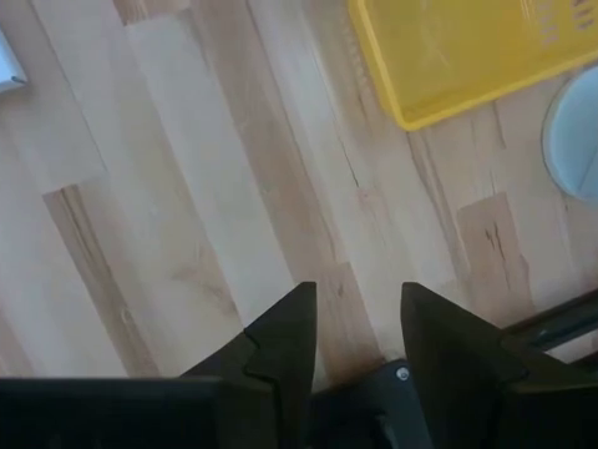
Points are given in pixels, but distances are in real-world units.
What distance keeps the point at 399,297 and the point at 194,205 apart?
6.47 inches

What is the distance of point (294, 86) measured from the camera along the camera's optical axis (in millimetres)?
275

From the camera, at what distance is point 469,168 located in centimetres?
29.7

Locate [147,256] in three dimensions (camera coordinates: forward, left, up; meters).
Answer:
(0.281, 0.103, -0.022)

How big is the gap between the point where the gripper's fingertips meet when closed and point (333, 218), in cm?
18.4

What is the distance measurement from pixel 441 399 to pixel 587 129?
0.288 metres

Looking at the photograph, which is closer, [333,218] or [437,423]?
[437,423]

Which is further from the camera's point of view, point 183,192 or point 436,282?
point 436,282

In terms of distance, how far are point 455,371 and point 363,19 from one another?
0.665 ft

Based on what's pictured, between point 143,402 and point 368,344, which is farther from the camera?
point 368,344

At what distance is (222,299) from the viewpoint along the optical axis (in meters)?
0.290

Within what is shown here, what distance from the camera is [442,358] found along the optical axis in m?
0.076

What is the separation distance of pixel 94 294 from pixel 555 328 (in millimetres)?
346

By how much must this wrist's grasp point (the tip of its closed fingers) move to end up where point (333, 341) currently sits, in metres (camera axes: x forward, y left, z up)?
(0.195, -0.009, -0.068)

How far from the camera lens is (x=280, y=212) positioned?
0.939 feet

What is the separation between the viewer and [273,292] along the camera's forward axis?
0.293 metres

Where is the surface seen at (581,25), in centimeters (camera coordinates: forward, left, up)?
(25.1, -18.3, 12.9)

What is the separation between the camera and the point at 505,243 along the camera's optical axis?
30.8 cm

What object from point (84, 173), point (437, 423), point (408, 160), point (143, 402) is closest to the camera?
point (143, 402)

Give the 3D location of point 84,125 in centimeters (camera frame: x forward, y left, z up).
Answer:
(26.5, 13.7, 6.3)

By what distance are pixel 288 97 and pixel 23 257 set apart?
0.669 feet

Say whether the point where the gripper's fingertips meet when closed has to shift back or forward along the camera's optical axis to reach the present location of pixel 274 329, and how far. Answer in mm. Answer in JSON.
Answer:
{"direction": "back", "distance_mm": 33}

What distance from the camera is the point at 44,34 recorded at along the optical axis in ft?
0.838

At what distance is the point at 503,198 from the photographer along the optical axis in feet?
0.994

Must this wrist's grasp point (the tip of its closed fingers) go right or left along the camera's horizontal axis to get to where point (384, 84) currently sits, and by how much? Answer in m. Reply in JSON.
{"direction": "right", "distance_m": 0.031}

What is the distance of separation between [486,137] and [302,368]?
0.898 ft

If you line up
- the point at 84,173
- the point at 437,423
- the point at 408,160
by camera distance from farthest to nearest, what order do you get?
the point at 408,160 → the point at 84,173 → the point at 437,423
